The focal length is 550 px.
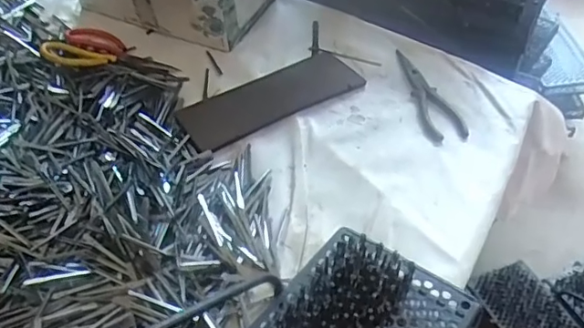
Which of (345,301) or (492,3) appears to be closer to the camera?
(345,301)

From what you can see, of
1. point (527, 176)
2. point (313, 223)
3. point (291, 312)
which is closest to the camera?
point (291, 312)

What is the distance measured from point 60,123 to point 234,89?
23.1 centimetres

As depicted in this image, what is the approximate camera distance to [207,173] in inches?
25.97

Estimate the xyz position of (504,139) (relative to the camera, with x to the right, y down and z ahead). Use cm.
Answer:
(27.4, -3.1, 71.5)

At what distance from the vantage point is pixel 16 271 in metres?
0.54

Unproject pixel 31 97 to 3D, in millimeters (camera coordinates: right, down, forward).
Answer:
(-342, -87, 728)

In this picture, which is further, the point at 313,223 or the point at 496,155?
the point at 496,155

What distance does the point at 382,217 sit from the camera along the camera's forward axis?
616mm

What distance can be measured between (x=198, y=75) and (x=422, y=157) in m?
0.34

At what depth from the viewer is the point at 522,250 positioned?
1.27m

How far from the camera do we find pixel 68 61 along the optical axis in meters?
0.79

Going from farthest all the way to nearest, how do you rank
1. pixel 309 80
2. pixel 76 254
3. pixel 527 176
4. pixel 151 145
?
pixel 527 176 > pixel 309 80 > pixel 151 145 > pixel 76 254

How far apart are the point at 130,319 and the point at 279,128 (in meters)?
0.32

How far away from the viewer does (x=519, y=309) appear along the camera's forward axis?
1065 mm

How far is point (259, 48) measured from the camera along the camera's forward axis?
841mm

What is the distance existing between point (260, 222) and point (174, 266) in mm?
112

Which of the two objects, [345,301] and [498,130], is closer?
[345,301]

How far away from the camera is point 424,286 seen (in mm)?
489

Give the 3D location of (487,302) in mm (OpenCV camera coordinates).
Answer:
(382, 270, 1079)

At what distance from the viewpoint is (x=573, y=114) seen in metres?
1.42

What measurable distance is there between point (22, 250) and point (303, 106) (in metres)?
0.39

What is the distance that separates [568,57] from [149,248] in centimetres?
122.0
